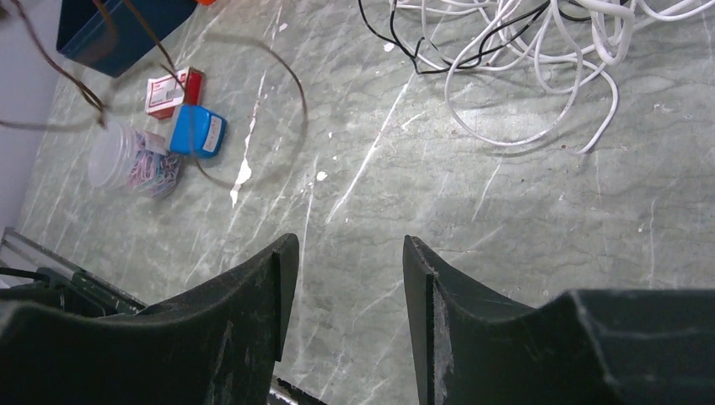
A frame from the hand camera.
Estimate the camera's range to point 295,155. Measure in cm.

26.4 centimetres

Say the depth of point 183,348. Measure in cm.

5.6 centimetres

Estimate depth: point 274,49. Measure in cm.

30.0 centimetres

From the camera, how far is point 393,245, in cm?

20.8 centimetres

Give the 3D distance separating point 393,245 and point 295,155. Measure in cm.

10.4 centimetres

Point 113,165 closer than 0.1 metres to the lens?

No

